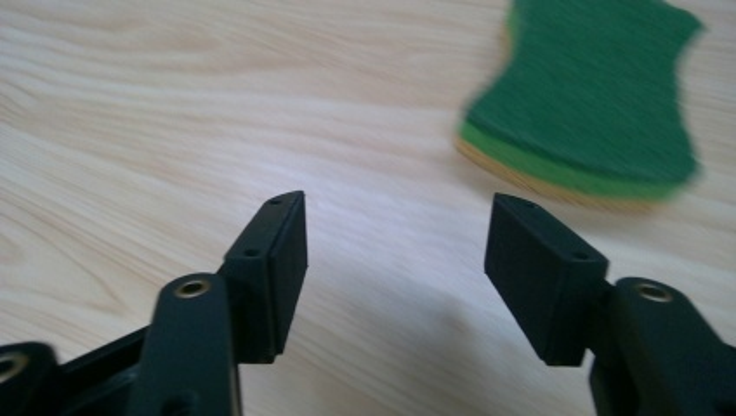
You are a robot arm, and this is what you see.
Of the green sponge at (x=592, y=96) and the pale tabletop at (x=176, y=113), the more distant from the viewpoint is the pale tabletop.
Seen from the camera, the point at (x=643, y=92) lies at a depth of 13.4 cm.
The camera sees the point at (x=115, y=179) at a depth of 15.6 cm.
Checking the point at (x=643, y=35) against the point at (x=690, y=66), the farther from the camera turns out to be the point at (x=690, y=66).
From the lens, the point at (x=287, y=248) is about 8.1 cm away.
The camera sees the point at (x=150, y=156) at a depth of 16.1 cm.
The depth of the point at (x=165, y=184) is 15.4 cm.
